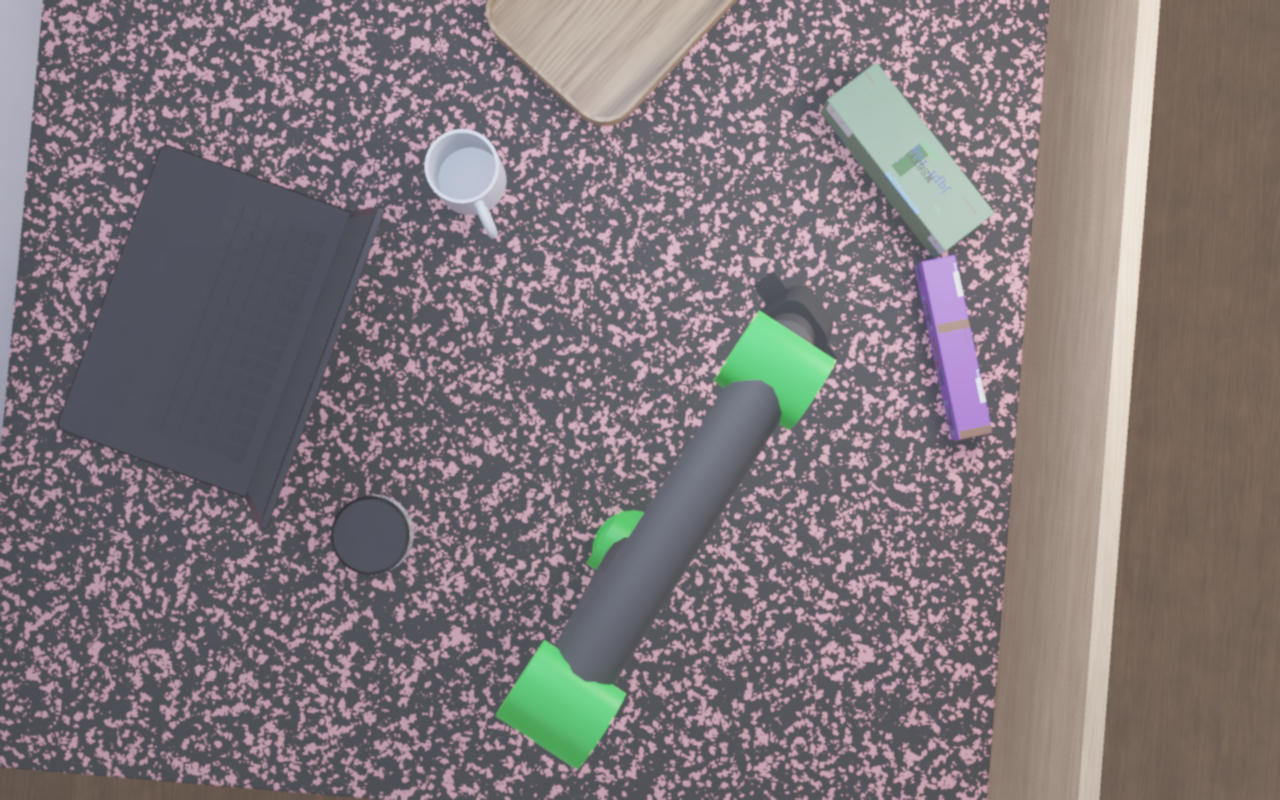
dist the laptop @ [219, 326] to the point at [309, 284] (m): 0.11
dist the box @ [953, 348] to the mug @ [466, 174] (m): 0.56
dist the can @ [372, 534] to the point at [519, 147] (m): 0.45
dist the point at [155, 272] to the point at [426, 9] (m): 0.41
